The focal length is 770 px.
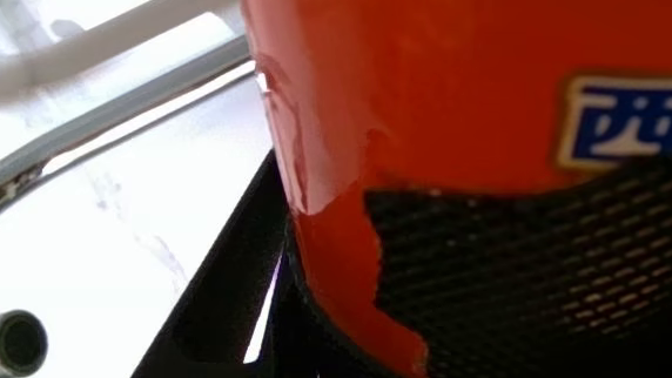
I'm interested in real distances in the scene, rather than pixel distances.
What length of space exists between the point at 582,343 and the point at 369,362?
2.4 cm

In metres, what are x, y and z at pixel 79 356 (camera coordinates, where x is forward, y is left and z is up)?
(0.611, 0.195, -0.128)

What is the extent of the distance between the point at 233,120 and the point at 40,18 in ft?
0.435

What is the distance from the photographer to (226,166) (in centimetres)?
54.5

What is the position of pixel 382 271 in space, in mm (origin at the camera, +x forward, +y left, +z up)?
(71, -4, -8)

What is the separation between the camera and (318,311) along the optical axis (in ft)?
0.281

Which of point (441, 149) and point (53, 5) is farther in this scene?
point (53, 5)

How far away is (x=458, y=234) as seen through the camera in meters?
0.063

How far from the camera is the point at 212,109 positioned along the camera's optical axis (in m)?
0.511

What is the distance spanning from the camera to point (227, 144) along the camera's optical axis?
21.04 inches

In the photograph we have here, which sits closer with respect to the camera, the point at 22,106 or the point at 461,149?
the point at 461,149

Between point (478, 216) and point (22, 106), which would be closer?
point (478, 216)

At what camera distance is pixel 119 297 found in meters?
0.588

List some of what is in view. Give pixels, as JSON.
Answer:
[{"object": "orange dish-soap bottle", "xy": [531, 38]}]

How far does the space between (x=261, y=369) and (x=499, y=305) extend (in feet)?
0.111

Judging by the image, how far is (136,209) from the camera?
54.7cm

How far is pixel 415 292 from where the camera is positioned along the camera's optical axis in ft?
0.231
